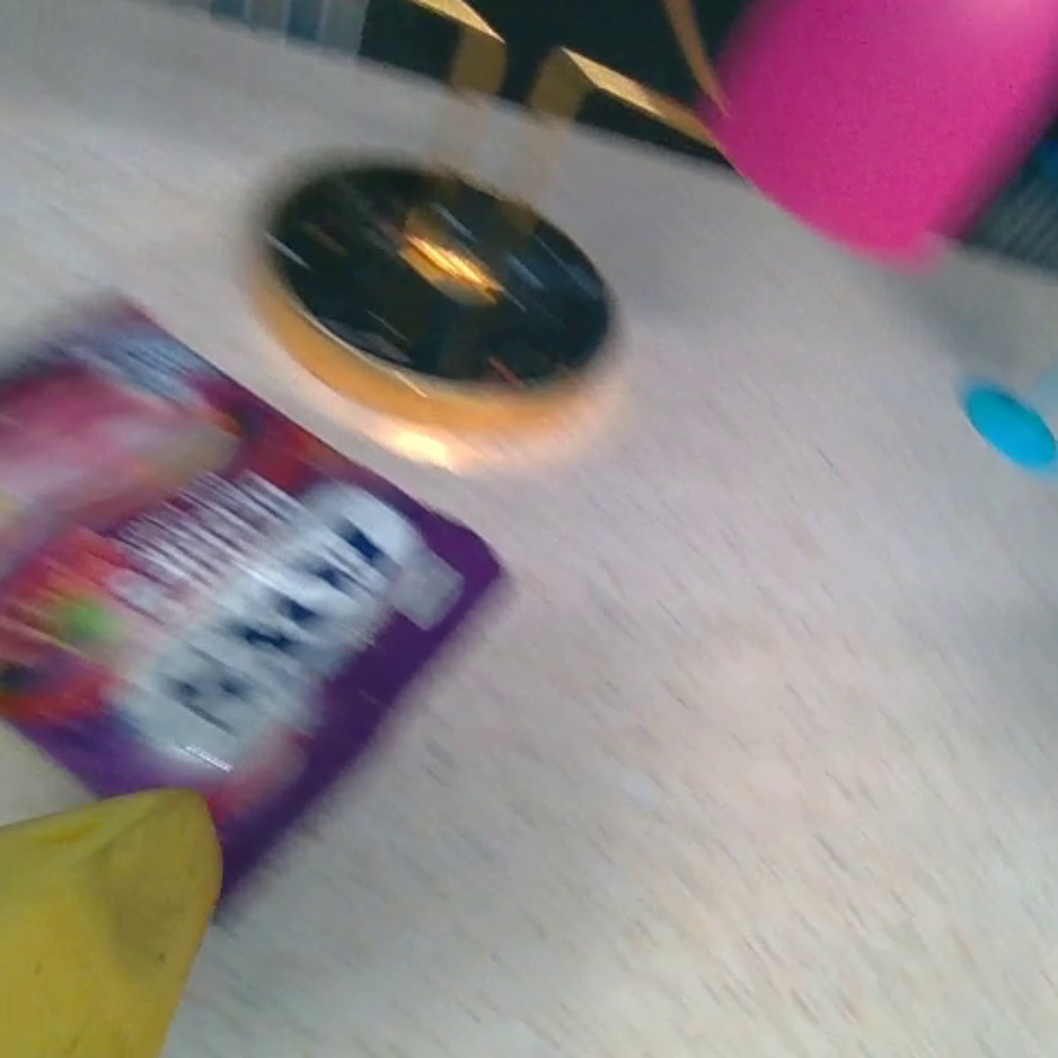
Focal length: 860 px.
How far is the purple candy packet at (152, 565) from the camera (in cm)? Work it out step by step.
Real span ≈ 11.5 cm
Opposite edges: (24, 733), (274, 408)
Apparent span = √((274 − 24)² + (733 − 408)²) = 410 px
Distance from the camera = focal length × real span ÷ apparent span = 860 × 11.5 ÷ 410 = 24.1 cm
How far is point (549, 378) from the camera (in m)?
0.35
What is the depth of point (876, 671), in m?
0.35
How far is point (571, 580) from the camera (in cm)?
31.6
